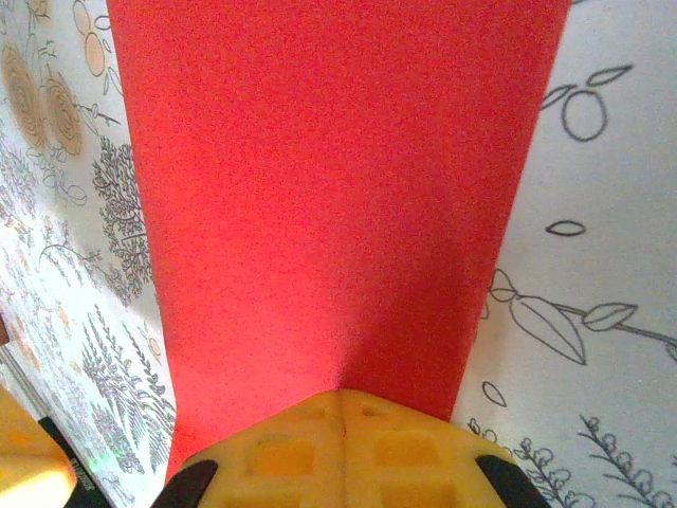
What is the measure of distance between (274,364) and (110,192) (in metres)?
0.087

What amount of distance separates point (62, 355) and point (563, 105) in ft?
1.098

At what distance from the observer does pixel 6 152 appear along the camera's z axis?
212mm

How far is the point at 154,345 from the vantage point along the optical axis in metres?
0.161

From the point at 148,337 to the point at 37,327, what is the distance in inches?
8.66

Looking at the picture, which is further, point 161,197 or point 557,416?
point 161,197

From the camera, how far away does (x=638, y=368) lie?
0.170ft

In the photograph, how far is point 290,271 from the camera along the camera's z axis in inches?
3.58

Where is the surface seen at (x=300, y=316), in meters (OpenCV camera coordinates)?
(-0.009, 0.014, 0.093)

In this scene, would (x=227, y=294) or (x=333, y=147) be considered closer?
(x=333, y=147)

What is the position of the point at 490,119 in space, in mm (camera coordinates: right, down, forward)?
(20, -18, 54)

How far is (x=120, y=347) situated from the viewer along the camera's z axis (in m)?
0.190

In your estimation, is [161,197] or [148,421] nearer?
[161,197]

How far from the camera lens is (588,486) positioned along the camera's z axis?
61mm

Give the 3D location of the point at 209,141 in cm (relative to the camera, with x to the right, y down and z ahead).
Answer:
(-3.0, -2.6, 9.4)

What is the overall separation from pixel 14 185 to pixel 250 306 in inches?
7.95

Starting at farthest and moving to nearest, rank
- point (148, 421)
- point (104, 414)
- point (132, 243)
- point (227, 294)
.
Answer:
point (104, 414) → point (148, 421) → point (132, 243) → point (227, 294)

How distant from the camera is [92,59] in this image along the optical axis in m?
0.120

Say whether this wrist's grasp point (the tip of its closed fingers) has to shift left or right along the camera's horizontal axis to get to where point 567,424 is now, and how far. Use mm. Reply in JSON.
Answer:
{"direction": "right", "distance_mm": 32}

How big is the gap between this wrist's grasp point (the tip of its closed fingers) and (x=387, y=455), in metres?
0.024

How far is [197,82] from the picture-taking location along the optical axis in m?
0.090

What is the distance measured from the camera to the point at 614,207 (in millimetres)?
48

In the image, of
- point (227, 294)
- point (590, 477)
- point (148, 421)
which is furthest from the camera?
point (148, 421)

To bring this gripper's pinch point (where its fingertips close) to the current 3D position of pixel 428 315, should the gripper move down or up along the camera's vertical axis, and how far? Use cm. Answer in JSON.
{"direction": "up", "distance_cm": 2.5}

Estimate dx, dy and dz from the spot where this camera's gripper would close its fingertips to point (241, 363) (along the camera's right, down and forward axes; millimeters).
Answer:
(-30, -4, 24)

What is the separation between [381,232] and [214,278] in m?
0.059

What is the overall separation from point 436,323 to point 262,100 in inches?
2.08
